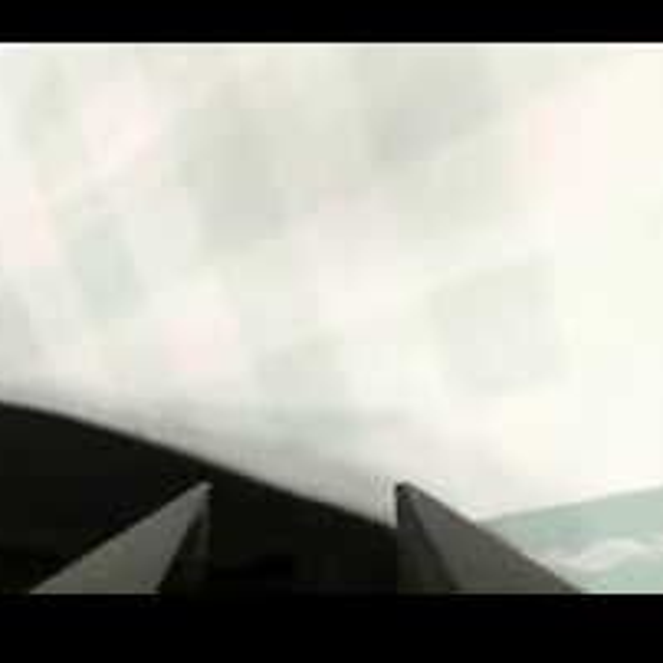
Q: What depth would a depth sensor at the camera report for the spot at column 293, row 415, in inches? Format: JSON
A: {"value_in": 11}
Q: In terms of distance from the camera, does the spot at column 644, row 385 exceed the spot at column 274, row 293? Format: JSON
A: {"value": false}
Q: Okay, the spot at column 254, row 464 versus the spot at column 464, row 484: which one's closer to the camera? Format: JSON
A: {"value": "spot at column 464, row 484"}
